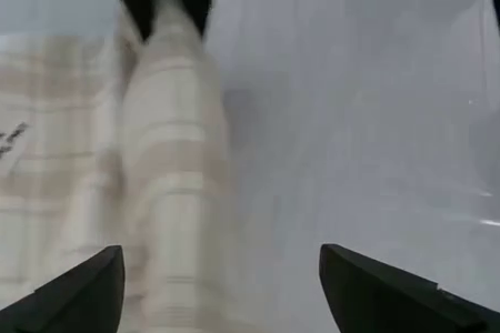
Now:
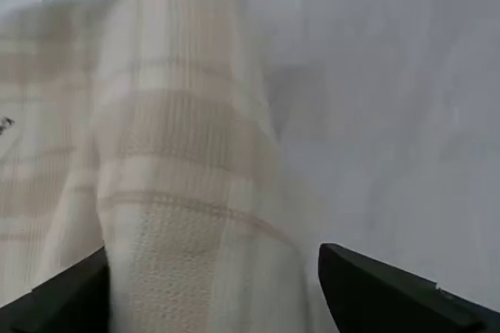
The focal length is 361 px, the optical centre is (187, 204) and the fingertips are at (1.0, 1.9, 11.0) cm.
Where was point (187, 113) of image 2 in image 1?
[205, 155]
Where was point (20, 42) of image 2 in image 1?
[30, 63]
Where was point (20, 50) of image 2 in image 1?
[30, 69]
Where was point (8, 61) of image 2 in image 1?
[21, 76]
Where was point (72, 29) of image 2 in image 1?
[72, 60]
